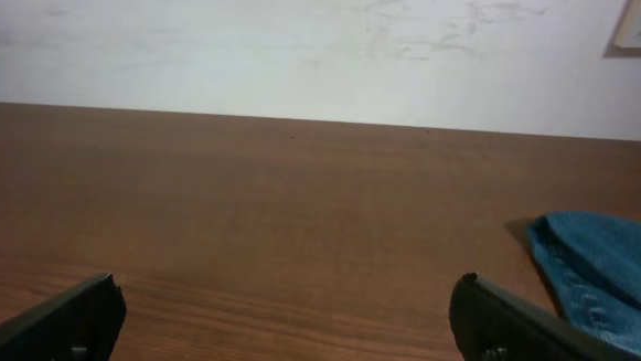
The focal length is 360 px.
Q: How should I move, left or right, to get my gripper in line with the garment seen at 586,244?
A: right
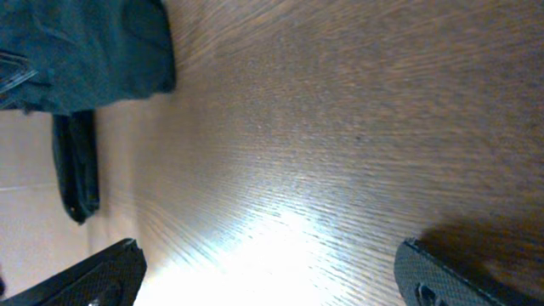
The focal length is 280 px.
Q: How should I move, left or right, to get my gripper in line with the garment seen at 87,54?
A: left
